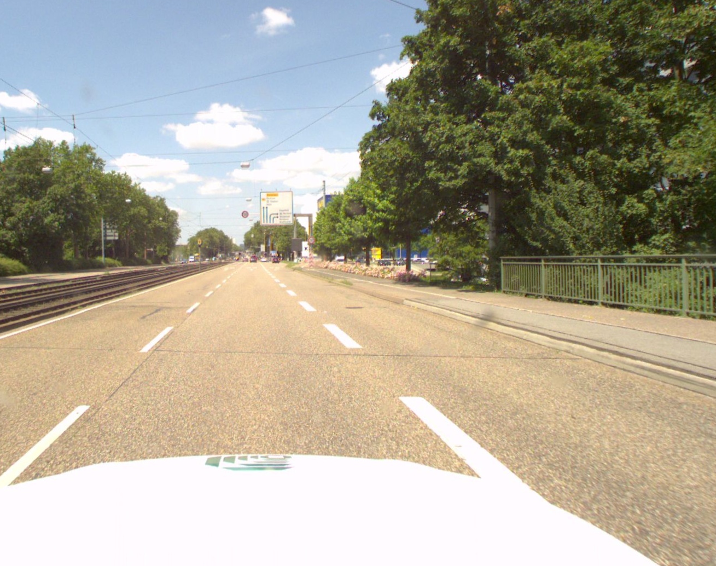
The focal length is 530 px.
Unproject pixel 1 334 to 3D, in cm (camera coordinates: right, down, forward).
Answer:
(-656, 98, 869)

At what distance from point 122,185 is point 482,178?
191 feet

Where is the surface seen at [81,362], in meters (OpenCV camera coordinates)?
(-3.79, 1.09, 6.69)

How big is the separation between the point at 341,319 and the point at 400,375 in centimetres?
548

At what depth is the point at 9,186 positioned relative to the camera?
46.2m

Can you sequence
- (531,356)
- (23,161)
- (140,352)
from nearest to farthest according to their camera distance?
(140,352), (531,356), (23,161)

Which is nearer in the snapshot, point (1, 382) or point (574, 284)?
point (1, 382)

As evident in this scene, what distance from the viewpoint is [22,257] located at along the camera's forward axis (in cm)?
4788

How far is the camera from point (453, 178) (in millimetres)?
20867

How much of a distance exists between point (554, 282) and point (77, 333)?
12.6 meters

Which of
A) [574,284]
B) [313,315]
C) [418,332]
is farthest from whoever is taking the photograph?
[574,284]

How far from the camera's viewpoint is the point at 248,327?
10.5 metres

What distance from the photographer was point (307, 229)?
55.8 m

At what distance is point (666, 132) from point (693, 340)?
37.5 ft

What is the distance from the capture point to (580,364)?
7.63m

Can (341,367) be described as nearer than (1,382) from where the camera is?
No

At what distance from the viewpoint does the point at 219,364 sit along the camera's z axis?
266 inches

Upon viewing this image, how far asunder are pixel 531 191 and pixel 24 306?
1624cm

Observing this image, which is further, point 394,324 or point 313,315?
point 313,315

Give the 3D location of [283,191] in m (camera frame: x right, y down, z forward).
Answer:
(-8.15, -9.52, 55.06)

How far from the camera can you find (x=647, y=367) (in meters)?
7.38

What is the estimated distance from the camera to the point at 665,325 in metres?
9.98

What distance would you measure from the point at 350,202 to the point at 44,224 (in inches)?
1215
